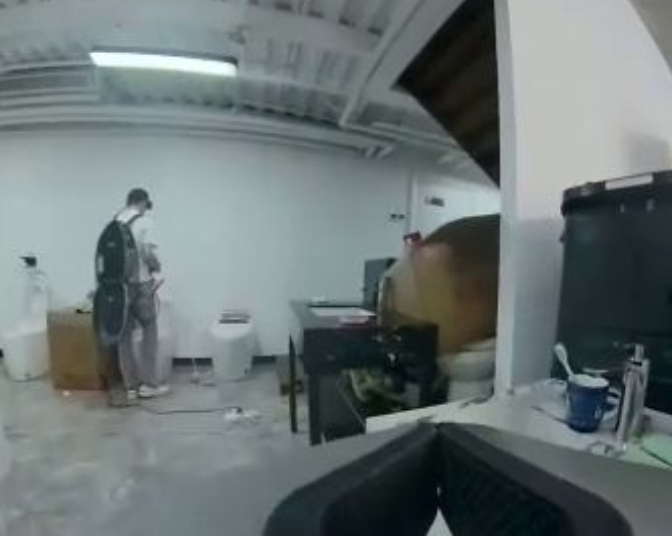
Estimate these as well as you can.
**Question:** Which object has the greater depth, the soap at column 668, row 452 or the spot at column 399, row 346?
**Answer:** The spot at column 399, row 346 lies farther out.

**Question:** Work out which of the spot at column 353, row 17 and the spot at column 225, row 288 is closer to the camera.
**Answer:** The spot at column 353, row 17, it seems.

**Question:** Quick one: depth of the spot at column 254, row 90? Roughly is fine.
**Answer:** Roughly 312 centimetres from the viewpoint.

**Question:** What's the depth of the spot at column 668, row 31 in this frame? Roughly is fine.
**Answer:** Depth: 147 centimetres.

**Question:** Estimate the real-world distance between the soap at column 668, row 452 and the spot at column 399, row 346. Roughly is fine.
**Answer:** I'd say 89 centimetres.

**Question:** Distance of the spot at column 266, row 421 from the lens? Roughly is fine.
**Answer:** Close to 207 centimetres.

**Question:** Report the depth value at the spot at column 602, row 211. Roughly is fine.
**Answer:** 64 centimetres from the camera.

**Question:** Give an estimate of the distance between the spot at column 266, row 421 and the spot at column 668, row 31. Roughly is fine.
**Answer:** 534 centimetres or so.

